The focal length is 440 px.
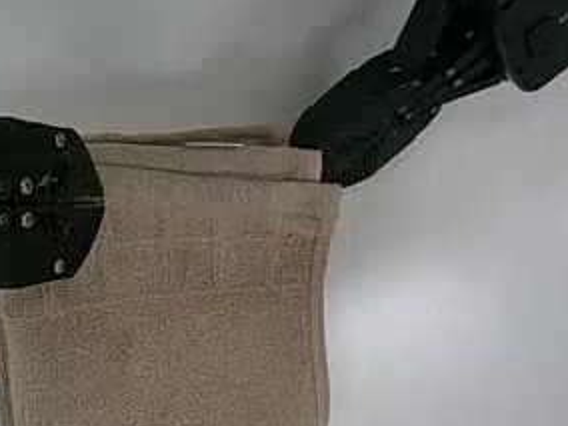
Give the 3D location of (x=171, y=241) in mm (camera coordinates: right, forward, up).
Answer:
(-60, 225, -15)

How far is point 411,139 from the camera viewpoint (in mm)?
246

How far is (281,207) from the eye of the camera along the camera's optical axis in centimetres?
23.8

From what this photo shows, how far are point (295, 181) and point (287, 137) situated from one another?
0.038m

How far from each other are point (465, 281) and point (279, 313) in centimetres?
17.6

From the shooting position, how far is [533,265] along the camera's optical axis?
38.6 cm

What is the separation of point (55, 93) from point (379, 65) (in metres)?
0.166

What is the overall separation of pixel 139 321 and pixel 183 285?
30mm

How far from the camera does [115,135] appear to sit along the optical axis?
0.225 metres

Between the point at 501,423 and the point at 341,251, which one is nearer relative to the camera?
the point at 341,251

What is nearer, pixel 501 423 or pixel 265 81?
pixel 265 81

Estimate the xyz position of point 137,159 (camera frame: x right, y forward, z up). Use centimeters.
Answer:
(-7.2, 20.5, 2.6)

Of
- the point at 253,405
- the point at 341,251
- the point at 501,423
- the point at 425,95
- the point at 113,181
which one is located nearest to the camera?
the point at 113,181

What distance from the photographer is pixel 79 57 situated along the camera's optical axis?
0.689 feet

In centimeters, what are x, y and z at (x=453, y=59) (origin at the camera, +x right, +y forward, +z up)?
(8.3, 21.8, 7.6)

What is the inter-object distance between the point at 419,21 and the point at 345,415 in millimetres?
276

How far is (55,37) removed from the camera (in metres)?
0.204

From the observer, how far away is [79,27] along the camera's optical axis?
20.7cm

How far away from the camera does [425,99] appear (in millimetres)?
229

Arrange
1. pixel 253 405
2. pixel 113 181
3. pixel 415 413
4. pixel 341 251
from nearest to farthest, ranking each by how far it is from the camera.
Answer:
pixel 113 181
pixel 253 405
pixel 341 251
pixel 415 413

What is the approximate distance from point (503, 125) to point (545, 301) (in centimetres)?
17.0

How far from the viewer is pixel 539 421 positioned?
43.7 cm

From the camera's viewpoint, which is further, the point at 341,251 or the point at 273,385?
the point at 341,251
